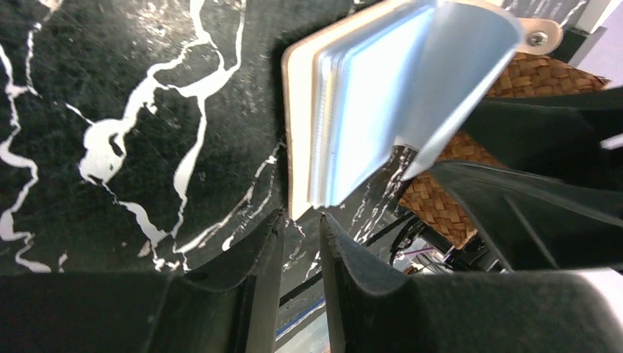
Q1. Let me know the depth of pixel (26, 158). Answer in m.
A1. 0.074 meters.

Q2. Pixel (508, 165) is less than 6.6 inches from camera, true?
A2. No.

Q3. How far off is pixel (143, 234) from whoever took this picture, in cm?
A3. 11.5 centimeters.

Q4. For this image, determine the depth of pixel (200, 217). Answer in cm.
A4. 13.2 centimeters.

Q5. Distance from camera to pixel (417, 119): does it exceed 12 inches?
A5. No.

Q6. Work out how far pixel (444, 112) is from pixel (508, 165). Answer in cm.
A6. 9.8 centimeters.

